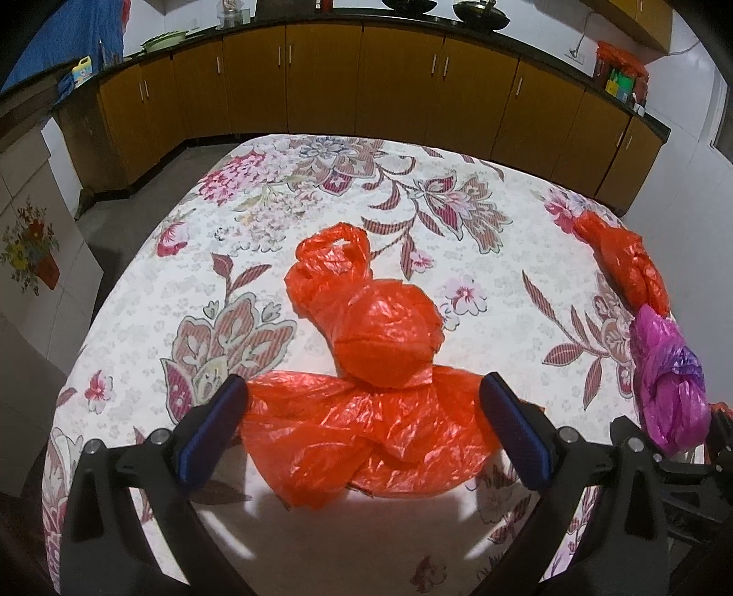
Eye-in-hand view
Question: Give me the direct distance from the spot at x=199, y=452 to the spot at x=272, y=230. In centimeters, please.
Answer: 15.7

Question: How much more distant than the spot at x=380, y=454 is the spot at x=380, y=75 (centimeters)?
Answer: 94.6

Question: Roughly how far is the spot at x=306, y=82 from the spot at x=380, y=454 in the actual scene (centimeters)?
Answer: 155.8

